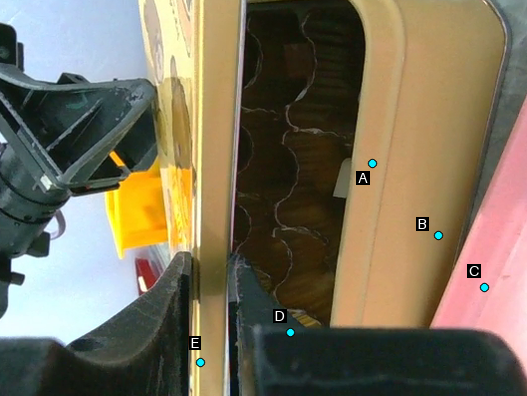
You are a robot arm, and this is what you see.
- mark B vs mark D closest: mark D
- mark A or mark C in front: mark A
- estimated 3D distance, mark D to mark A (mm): 115
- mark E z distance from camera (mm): 146
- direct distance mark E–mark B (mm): 99
